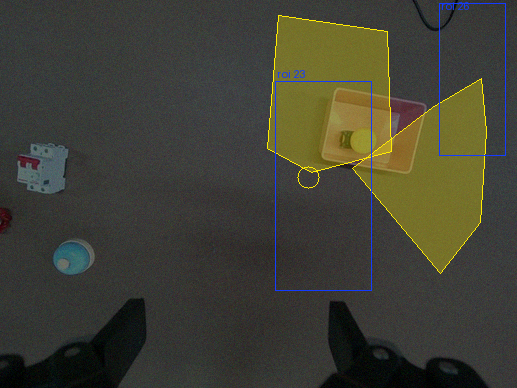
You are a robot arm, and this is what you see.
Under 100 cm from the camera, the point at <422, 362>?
yes

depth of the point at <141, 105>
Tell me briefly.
The point at <141, 105> sits about 53.0 cm away.

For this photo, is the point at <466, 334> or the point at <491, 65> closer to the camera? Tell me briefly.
The point at <491, 65> is nearer.

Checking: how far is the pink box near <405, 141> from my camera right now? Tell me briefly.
Its depth is about 51.5 cm.

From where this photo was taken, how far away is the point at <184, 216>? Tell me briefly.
Estimated at 56.7 cm.

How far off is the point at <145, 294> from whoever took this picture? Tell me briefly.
Roughly 59.4 cm from the viewpoint.

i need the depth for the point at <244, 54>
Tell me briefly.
51.9 cm, roughly.

